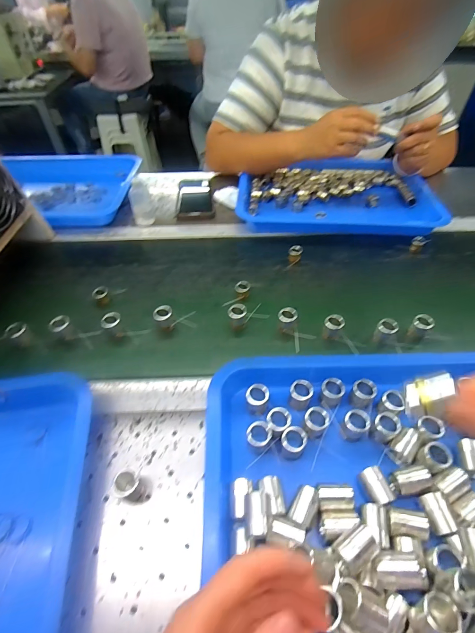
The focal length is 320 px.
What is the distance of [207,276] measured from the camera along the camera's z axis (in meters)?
0.520

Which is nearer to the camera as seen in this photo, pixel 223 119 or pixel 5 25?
pixel 223 119

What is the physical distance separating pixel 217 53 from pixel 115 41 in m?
0.496

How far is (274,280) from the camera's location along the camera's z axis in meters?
0.502

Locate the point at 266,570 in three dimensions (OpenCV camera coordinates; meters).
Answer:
(0.016, 0.142, 0.176)

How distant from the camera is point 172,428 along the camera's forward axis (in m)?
0.341

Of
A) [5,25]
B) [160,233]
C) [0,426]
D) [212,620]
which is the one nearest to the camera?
[212,620]

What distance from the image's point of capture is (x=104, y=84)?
5.250 ft

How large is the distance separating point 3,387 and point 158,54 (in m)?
2.146

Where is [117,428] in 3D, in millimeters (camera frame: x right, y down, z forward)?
(-128, 120, 339)

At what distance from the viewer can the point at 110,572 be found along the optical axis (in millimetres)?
263

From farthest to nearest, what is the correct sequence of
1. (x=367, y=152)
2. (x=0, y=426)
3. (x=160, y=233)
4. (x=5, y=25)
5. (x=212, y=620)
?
(x=5, y=25) → (x=367, y=152) → (x=160, y=233) → (x=0, y=426) → (x=212, y=620)

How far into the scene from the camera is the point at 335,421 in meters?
0.336

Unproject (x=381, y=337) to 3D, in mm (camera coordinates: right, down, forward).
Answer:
(189, 28, 416)

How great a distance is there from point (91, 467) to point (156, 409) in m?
0.082

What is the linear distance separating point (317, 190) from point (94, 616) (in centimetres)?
70.0

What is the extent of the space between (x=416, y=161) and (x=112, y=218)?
0.590 m

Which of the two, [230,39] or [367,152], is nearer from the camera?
[367,152]

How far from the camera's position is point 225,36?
62.10 inches

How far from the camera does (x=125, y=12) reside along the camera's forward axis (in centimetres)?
151.1

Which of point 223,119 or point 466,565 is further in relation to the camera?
point 223,119

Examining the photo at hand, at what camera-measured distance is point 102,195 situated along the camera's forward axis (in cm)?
67.4

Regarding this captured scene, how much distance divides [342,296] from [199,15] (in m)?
1.795
